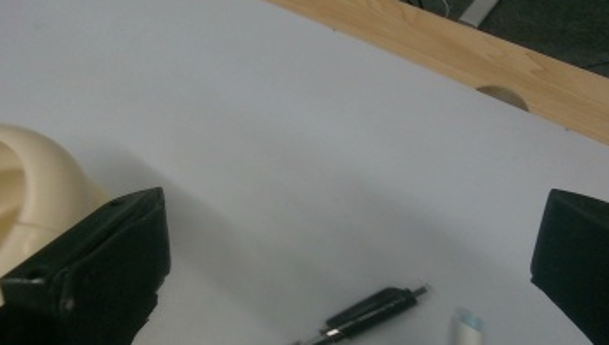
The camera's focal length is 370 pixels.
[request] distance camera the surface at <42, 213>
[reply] 0.135 m
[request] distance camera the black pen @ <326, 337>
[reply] 0.192 m
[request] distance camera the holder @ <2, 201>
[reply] 0.193 m
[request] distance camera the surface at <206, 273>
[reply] 0.219 m
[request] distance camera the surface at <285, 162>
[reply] 0.258 m
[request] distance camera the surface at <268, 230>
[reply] 0.232 m
